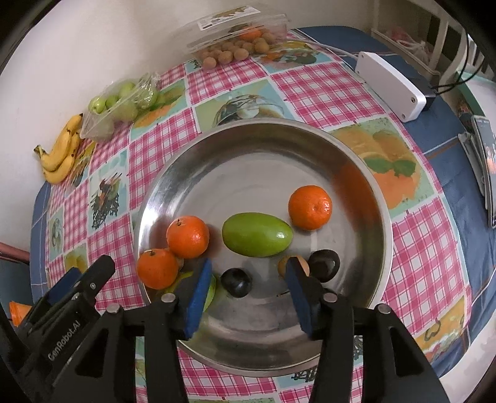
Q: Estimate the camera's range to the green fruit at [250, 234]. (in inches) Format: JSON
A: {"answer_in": 5.7}
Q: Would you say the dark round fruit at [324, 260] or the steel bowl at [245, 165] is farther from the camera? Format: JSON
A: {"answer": "steel bowl"}
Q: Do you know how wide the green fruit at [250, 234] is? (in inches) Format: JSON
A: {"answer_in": 1.4}
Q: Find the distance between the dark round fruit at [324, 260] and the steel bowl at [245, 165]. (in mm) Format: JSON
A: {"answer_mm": 122}
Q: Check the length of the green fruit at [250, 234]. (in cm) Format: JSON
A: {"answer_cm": 5.7}
